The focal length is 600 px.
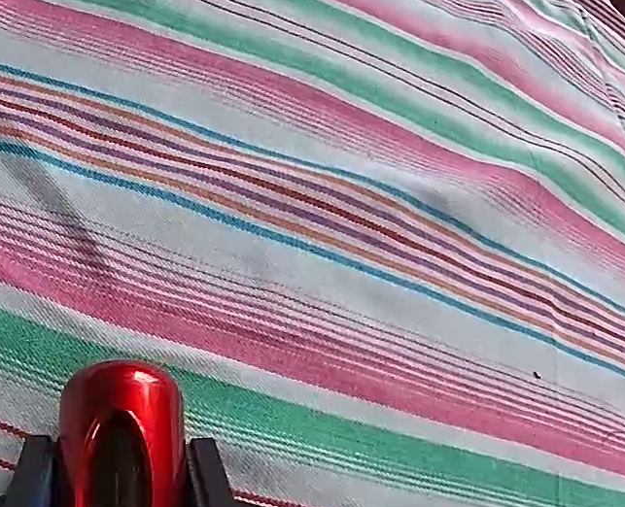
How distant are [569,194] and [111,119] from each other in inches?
7.66

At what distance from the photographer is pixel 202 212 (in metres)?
0.16

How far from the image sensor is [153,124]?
168mm

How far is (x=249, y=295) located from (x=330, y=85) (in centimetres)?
9.7

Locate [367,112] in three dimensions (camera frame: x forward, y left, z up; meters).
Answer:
(0.215, -0.022, 0.051)

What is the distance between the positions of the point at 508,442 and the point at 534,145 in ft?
0.47

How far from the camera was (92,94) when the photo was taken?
0.17 m

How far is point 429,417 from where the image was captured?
15.8 centimetres

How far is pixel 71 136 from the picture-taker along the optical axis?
15.4 centimetres

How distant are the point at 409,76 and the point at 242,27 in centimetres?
7.2

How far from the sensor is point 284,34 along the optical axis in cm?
22.1

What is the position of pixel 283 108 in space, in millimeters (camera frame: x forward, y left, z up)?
(197, 8, 48)

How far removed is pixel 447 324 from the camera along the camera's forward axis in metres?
0.18

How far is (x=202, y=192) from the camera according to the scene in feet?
0.53

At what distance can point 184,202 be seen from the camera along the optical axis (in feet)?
0.52

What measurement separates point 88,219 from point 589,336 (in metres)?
0.18

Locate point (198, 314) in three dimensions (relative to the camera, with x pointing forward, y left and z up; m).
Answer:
(0.143, 0.028, -0.015)

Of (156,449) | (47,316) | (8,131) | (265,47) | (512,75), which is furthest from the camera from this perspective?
(512,75)

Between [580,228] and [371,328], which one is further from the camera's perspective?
[580,228]

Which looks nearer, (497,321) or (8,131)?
(8,131)

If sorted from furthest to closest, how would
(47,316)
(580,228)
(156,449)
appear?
(580,228), (47,316), (156,449)

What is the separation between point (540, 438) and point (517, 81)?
0.18 metres

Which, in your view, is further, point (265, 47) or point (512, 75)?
point (512, 75)
